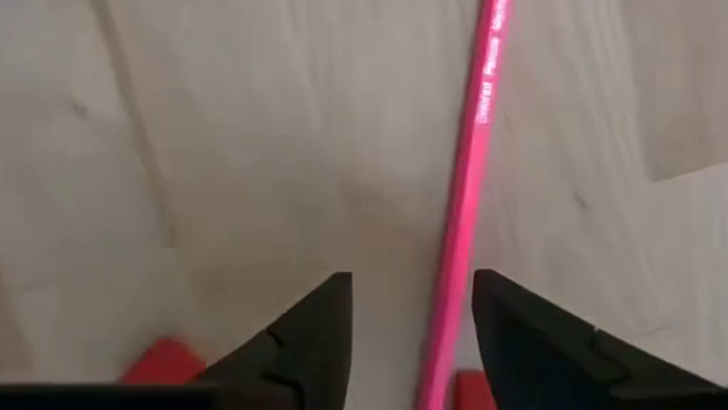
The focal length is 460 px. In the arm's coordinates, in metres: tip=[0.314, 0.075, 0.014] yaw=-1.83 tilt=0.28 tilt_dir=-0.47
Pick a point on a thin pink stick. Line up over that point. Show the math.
Thin pink stick: pixel (461, 227)
Where the gripper would land: (397, 265)
Offset right in the image ≈ 0.019 m
Offset up in the image ≈ 0.011 m
Image right, in the arm's axes = (cos(yaw), sin(yaw)) = (cos(-1.83), sin(-1.83)) = (-0.256, -0.967)
Image up, in the arm's axes = (-sin(yaw), cos(yaw)) = (0.967, -0.256)
Move = offset right × image right + offset up × image up = 0.019 × (-0.256, -0.967) + 0.011 × (0.967, -0.256) = (0.006, -0.021) m
Target = tip + move = (0.314, 0.075) + (0.006, -0.021) = (0.320, 0.054) m
Length of the move = √(0.006² + (-0.021)²) = 0.022 m
Lined up before moving (within 0.02 m)? 0.022 ≥ 0.02, so no
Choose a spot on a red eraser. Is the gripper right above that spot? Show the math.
Red eraser: pixel (168, 365)
Where the gripper would land: (397, 265)
Offset right in the image ≈ -0.065 m
Offset up in the image ≈ -0.028 m
Image right, in the arm's axes = (cos(yaw), sin(yaw)) = (cos(-1.83), sin(-1.83)) = (-0.256, -0.967)
Image up, in the arm's axes = (-sin(yaw), cos(yaw)) = (0.967, -0.256)
Move = offset right × image right + offset up × image up = -0.065 × (-0.256, -0.967) + (-0.028) × (0.967, -0.256) = (-0.010, 0.070) m
Target = tip + move = (0.314, 0.075) + (-0.010, 0.070) = (0.304, 0.145) m
Length of the move = √((-0.010)² + 0.070²) = 0.071 m
Lined up (within 0.02 m)? 0.071 ≥ 0.02, so no
